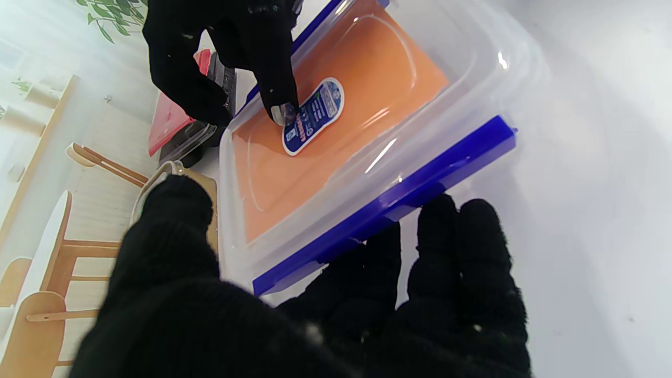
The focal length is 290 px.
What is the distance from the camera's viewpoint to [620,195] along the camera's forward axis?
0.449ft

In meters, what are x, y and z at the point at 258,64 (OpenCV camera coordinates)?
(-0.044, -0.068, 0.158)

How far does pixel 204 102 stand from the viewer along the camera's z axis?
0.206 meters

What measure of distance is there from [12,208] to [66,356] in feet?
0.769

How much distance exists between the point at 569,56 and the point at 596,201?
0.290 feet

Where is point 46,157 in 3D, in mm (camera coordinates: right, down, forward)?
(-495, -49, 482)

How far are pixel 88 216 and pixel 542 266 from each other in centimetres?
64.4

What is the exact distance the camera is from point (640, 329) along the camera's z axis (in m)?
0.121

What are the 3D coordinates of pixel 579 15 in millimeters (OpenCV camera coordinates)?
(147, -103, 170)

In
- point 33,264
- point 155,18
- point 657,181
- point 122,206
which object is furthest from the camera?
point 122,206

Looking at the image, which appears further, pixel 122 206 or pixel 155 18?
pixel 122 206

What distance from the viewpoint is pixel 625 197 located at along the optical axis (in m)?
0.136

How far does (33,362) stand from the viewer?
38.2 centimetres

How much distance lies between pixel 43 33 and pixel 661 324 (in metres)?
0.895

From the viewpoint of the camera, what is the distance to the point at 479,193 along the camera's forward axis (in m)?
0.179

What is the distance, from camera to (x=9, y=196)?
42.3 cm

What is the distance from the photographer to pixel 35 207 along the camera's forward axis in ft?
1.458

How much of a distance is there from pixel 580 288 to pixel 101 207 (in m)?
0.666

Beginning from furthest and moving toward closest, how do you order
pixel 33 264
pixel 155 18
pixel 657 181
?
pixel 33 264
pixel 155 18
pixel 657 181

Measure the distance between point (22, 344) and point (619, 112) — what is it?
0.667 meters

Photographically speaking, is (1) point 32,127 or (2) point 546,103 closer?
(2) point 546,103

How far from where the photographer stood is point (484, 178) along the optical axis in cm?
17.9

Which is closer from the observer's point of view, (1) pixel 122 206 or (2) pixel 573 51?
(2) pixel 573 51
